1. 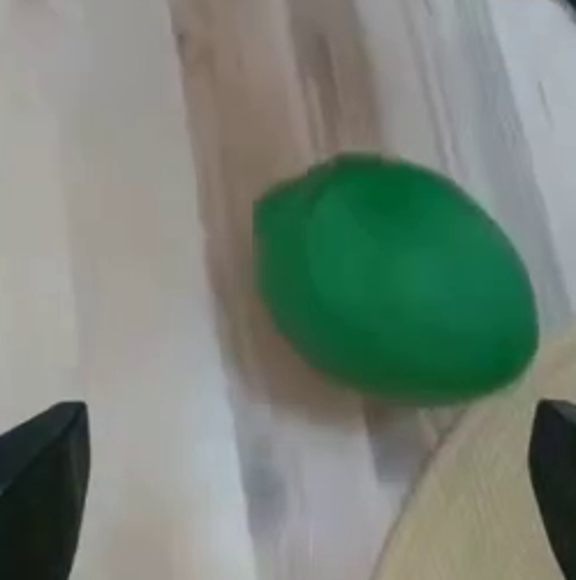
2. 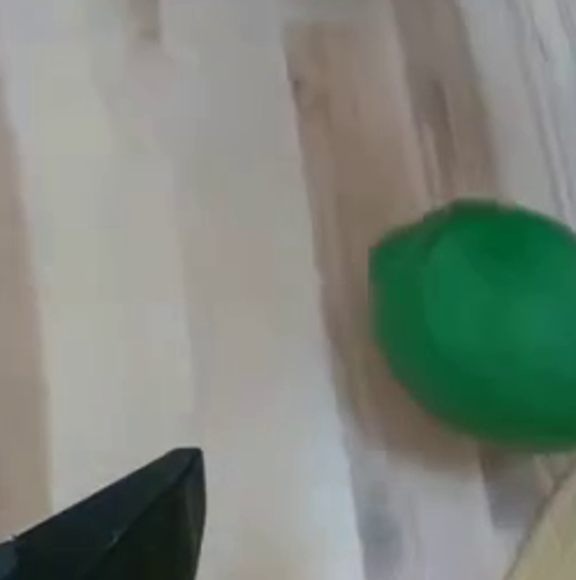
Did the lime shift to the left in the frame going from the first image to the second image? no
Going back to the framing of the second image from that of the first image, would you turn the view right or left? left
